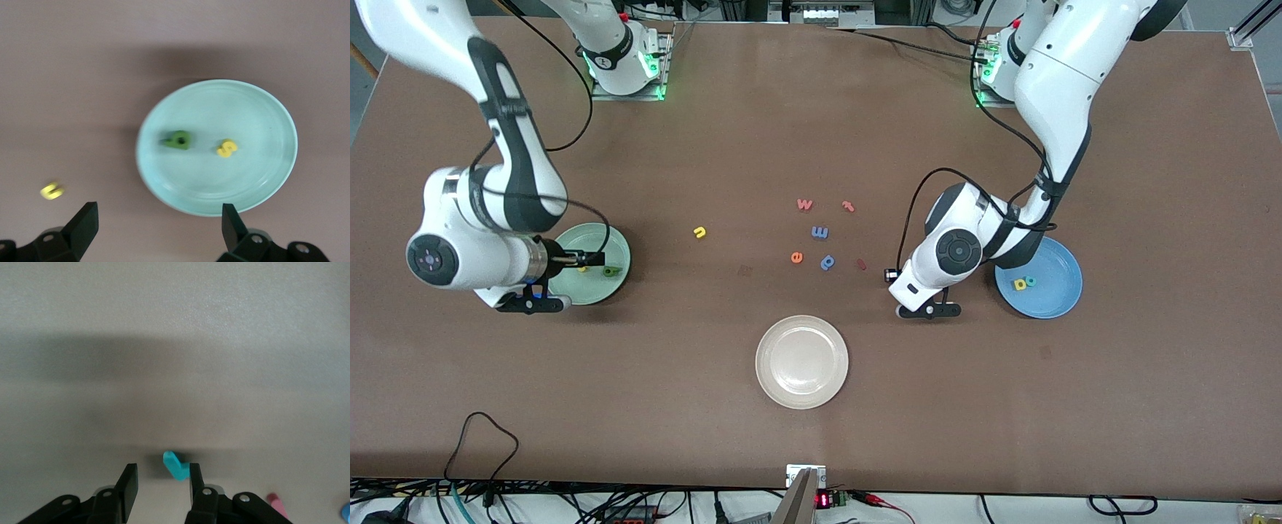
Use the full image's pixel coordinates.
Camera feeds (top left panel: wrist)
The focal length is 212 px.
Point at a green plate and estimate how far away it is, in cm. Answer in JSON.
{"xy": [262, 181], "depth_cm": 29.2}
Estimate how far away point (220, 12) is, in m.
0.221
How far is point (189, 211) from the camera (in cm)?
30.6
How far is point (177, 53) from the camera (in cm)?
24.1
